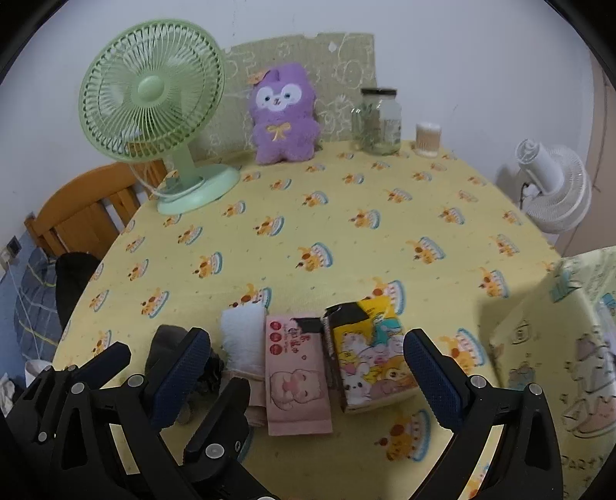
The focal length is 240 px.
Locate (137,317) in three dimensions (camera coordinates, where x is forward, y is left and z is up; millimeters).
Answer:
(207, 183, -59)

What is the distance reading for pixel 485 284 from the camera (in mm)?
184

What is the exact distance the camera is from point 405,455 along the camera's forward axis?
10.3cm

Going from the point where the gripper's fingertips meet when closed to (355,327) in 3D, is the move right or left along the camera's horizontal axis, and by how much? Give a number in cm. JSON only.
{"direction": "right", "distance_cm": 3.1}

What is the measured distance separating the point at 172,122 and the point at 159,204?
0.610 ft

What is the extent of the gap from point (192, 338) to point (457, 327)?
0.617 ft

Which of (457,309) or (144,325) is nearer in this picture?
(457,309)

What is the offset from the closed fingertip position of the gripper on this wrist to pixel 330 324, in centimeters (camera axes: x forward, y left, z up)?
(2.8, -1.6, -0.5)

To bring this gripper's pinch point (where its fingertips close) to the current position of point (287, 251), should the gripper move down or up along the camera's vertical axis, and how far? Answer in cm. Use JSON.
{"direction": "up", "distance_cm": 4.9}

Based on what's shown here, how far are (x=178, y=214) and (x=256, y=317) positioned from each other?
0.28m

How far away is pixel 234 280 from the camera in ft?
0.75

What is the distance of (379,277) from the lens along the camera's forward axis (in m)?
0.21

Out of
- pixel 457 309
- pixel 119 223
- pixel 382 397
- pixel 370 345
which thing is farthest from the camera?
pixel 119 223

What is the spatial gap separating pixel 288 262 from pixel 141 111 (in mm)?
272

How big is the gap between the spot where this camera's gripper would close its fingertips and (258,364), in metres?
0.05

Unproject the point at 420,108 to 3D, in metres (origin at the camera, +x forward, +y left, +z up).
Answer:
(0.442, -0.281, 0.383)

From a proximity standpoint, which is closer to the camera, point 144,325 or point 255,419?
point 255,419

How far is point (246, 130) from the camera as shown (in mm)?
489

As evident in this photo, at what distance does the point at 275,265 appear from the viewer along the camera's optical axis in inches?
9.36

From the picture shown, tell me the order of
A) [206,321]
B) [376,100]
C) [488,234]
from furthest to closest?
[376,100]
[488,234]
[206,321]

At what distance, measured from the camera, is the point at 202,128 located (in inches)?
11.42

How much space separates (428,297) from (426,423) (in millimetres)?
108

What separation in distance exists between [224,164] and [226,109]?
15.6 cm

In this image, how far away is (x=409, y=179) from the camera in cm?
34.4

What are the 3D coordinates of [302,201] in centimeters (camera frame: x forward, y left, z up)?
(32.3, 0.4, 8.7)

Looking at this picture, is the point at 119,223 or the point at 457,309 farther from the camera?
the point at 119,223

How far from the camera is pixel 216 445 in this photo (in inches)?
2.41
